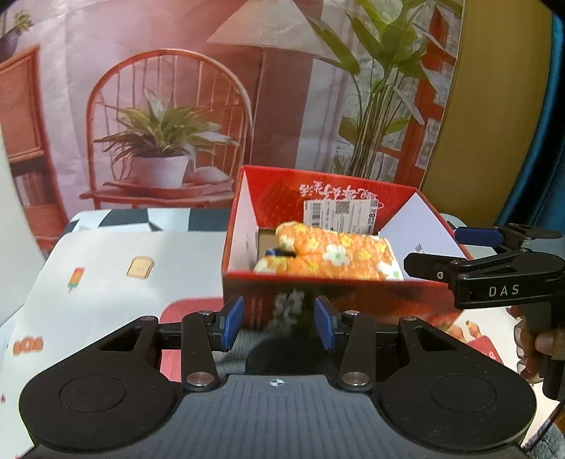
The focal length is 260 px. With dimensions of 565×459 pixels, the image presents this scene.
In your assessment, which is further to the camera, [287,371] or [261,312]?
[261,312]

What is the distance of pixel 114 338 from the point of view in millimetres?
74

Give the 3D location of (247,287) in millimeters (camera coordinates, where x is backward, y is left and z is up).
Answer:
(-227, 27, -43)

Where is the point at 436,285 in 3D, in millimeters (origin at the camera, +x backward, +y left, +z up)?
(-237, -163, -49)

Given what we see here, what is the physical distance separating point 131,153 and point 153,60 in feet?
0.747

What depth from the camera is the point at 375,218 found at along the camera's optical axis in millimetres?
452

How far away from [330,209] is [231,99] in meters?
0.321

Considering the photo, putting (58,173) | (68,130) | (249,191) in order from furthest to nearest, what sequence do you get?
(58,173) > (68,130) > (249,191)

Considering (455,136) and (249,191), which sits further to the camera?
(455,136)

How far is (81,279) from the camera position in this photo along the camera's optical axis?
329mm

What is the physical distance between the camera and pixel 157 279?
0.362m

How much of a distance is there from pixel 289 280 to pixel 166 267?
0.244 m

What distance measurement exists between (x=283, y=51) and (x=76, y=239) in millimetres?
560

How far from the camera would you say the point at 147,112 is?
19.19 inches

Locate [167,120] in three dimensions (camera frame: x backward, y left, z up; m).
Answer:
(-0.510, 0.249, 0.262)

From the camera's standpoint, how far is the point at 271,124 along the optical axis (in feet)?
1.842

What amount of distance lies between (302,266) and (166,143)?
0.437 m

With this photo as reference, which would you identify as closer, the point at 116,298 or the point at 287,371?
the point at 287,371

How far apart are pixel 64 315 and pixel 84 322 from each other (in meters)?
0.043

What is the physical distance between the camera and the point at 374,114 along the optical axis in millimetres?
566

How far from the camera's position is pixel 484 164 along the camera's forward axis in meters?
0.570

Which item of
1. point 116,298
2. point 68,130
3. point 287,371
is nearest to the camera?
point 287,371

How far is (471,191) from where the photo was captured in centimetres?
63.3
